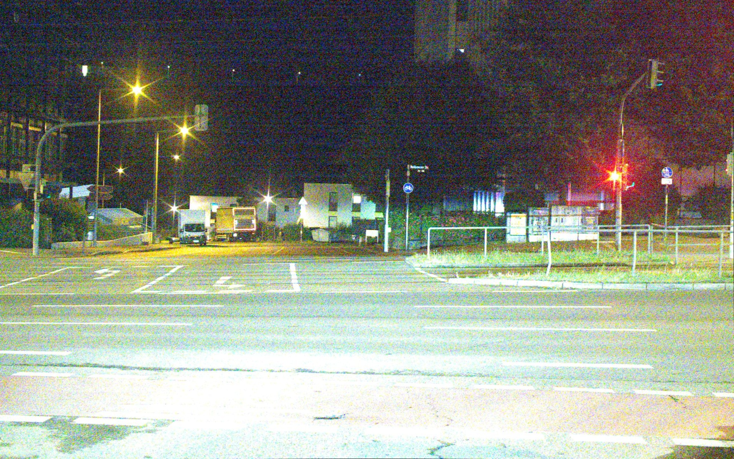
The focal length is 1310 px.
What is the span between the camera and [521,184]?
2493 inches

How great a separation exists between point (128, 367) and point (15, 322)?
5.53m

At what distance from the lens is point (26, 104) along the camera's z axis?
67.7 meters

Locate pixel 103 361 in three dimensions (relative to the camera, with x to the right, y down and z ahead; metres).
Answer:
(-2.63, 1.37, 13.21)

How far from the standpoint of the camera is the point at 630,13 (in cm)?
5749

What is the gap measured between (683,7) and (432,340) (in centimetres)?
4157

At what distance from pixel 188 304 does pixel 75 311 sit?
1854 millimetres

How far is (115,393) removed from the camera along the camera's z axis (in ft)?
35.8

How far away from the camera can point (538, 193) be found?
6136cm

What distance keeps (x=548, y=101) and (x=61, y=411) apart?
140 ft

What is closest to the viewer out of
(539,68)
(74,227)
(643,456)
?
(643,456)

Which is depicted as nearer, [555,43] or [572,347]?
[572,347]

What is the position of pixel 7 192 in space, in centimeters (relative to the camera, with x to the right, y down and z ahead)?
(-1867, -169, 6849)

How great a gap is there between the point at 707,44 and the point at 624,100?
16.8ft

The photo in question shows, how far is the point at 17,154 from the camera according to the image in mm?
66373

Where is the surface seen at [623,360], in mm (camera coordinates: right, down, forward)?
(2774, 1450, 14042)

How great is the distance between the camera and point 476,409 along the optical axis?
10555 mm

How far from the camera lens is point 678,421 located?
33.0ft

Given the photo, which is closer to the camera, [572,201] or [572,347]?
[572,347]

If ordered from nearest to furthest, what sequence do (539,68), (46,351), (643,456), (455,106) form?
(643,456), (46,351), (539,68), (455,106)

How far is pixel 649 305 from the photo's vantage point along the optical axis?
20.5m

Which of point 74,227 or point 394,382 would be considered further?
point 74,227

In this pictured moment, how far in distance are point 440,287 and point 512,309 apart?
4903 mm
